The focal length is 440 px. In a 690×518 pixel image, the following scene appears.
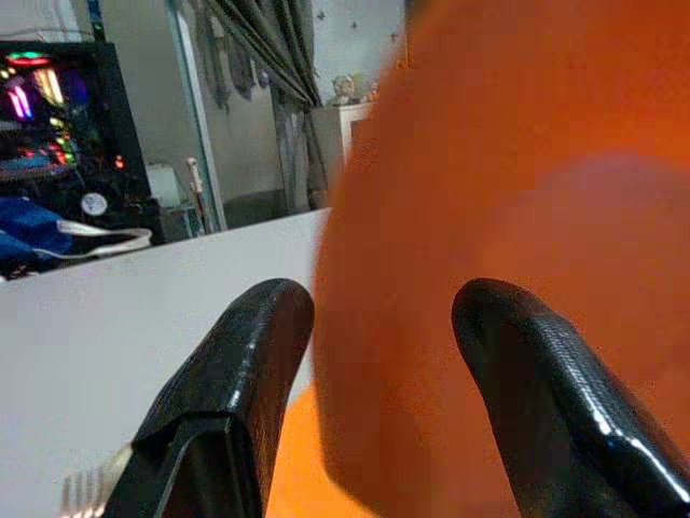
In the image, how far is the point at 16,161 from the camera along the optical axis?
101.6 cm

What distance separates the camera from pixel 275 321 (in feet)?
0.27

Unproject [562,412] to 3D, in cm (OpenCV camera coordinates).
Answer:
(2.9, 2.2, 6.1)

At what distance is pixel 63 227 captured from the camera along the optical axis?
2.670 feet

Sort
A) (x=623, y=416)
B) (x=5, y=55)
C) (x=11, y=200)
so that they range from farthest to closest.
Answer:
(x=5, y=55) > (x=11, y=200) > (x=623, y=416)

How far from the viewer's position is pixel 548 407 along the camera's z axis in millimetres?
64

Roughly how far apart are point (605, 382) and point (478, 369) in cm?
3.6

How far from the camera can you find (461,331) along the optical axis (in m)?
0.10

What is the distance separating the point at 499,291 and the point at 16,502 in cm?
30.8

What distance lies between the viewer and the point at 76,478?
0.859ft

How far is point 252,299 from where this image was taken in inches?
3.39

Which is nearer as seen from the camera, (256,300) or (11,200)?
(256,300)

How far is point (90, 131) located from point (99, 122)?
1.27 inches

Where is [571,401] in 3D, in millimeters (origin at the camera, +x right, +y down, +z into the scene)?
(31, 20, 60)

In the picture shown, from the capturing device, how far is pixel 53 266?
76.6 cm

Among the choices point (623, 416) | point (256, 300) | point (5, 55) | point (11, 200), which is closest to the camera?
point (623, 416)

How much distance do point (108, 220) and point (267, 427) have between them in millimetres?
972

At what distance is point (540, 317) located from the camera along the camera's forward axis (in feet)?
0.24

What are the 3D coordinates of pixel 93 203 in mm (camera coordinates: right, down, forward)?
(-531, -109, 895)

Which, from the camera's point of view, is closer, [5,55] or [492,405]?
[492,405]

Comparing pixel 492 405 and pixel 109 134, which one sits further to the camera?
pixel 109 134
